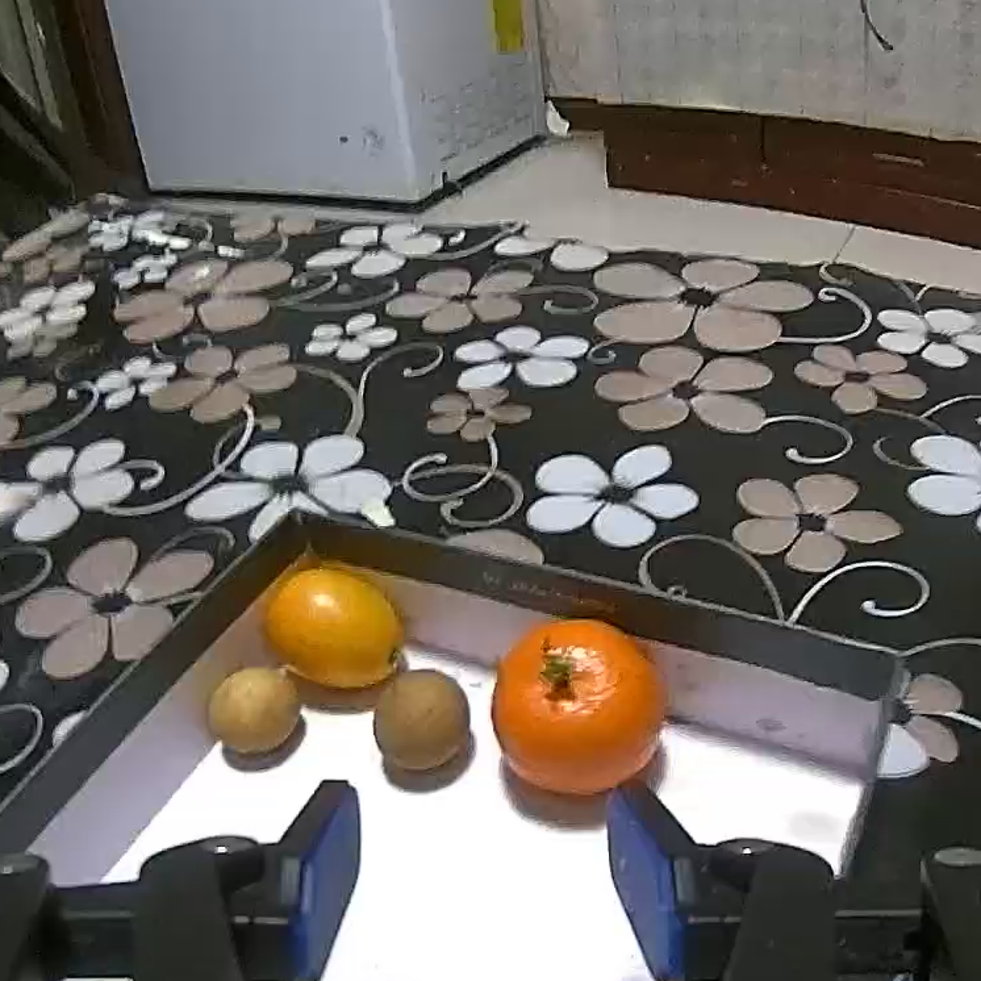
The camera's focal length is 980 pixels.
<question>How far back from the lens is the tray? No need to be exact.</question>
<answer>21 centimeters</answer>
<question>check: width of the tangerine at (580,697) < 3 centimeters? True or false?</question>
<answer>false</answer>
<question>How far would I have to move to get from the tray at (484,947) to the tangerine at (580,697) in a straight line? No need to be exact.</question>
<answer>6 centimeters</answer>
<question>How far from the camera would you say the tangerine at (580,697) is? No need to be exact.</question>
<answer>22 centimeters</answer>
